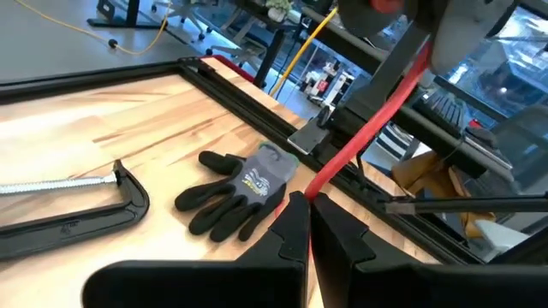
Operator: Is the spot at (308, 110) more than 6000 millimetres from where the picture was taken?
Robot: Nope
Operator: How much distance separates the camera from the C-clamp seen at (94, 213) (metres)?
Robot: 0.276 metres
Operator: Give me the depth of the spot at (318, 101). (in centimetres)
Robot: 306.4 centimetres
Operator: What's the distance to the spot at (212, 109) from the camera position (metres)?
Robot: 0.549 metres
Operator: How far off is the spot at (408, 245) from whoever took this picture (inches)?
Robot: 19.7 inches
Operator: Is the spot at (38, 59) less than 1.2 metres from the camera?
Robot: Nope
